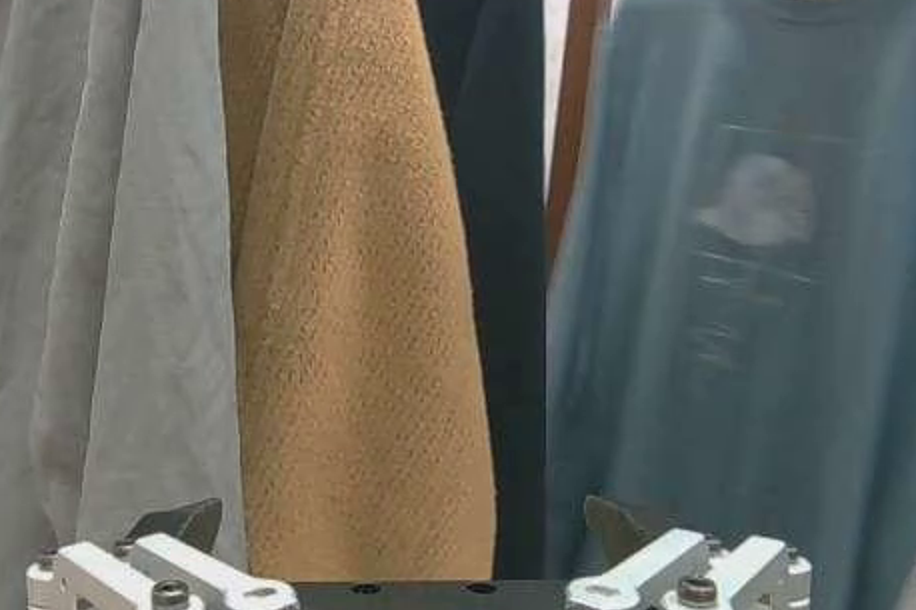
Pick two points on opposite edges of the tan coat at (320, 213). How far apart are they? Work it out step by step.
Physical size ≈ 9.8 cm
Edge pixels: (241, 217), (459, 207)
Size in the image = √((459 − 241)² + (217 − 207)²) = 218 px
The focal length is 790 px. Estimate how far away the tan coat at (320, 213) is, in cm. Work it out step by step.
Depth = focal length × physical size ÷ size in the image = 790 × 9.8 ÷ 218 = 35.5 cm
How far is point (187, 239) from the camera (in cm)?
29.1
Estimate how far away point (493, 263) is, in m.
0.47
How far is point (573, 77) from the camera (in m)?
0.92
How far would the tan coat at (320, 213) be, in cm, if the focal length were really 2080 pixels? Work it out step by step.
Depth = focal length × physical size ÷ size in the image = 2080 × 9.8 ÷ 218 = 93.5 cm
